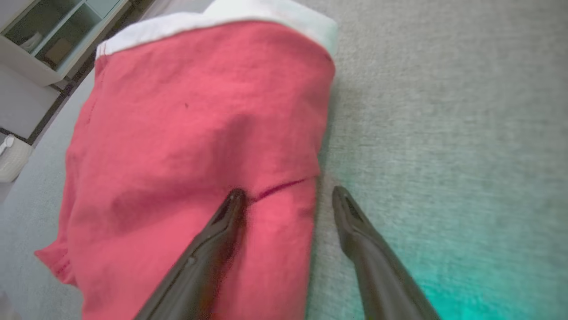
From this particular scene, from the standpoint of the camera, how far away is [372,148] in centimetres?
9.4

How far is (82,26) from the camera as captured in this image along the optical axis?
5.039ft

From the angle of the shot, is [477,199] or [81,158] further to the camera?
[81,158]

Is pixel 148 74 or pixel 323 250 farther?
pixel 148 74

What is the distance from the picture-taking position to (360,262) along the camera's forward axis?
0.241 ft

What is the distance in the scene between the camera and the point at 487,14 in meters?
0.10

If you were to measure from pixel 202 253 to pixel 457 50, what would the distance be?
13.6cm

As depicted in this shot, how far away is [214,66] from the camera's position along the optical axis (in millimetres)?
100

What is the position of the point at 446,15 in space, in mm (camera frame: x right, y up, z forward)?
(82, 82, 106)

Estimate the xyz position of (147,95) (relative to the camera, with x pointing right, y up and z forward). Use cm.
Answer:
(-7.1, 4.2, 11.2)

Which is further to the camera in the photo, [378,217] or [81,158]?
[81,158]

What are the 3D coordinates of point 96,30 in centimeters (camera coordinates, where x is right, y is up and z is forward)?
(-135.5, 106.9, 150.3)

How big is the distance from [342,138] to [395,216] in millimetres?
41

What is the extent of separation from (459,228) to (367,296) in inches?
1.56

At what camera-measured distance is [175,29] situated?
0.360ft

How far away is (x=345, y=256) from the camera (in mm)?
85

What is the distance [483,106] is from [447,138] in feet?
0.06

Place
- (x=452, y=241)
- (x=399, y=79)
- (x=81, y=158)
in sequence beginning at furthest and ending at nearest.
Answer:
(x=81, y=158) > (x=399, y=79) > (x=452, y=241)

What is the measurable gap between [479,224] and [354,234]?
41 mm

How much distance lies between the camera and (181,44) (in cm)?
10.7

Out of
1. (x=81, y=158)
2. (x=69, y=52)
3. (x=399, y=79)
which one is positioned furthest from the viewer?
(x=69, y=52)

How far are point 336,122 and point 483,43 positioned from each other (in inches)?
2.85

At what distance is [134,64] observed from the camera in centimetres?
11.5
